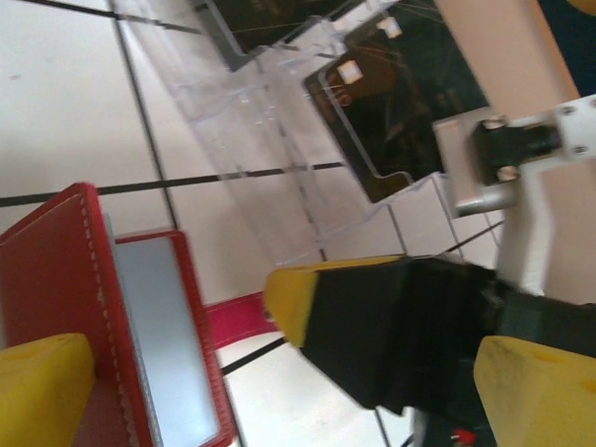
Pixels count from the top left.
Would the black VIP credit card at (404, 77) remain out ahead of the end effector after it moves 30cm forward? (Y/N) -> N
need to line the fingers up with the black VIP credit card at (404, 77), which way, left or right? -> right
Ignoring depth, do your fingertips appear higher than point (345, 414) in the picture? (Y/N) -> Y
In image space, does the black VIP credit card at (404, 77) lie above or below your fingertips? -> above
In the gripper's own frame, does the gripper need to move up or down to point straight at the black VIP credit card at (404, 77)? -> up
